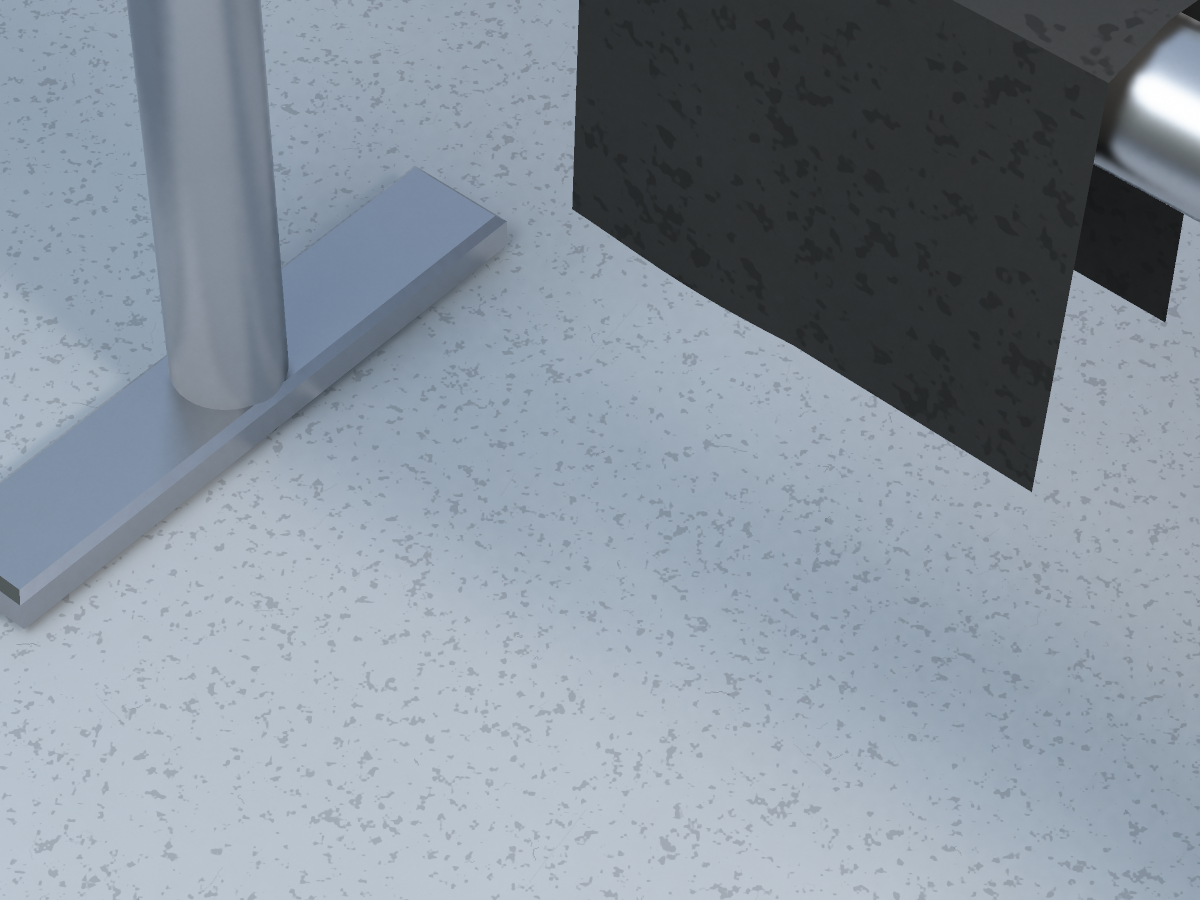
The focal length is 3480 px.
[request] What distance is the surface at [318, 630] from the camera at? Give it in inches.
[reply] 30.2 in
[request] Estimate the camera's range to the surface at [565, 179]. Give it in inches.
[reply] 34.0 in
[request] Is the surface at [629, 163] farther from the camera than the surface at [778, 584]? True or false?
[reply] False
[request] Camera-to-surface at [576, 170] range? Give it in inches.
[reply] 25.0 in
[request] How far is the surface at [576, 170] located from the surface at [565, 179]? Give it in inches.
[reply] 9.1 in
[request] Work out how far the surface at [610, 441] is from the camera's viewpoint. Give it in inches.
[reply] 31.7 in
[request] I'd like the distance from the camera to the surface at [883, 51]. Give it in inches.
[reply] 22.1 in
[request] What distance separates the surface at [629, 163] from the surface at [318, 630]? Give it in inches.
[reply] 7.2 in
